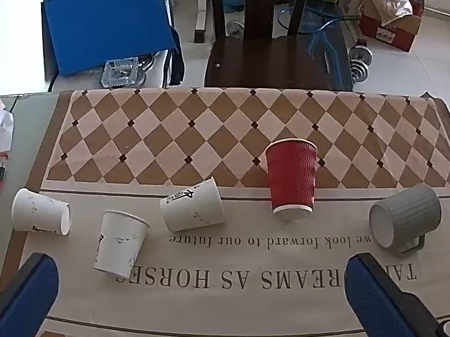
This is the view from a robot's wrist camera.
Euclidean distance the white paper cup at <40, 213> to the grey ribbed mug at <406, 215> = 58 centimeters
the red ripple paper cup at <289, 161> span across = 8 centimeters
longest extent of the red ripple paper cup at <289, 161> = 13 centimeters
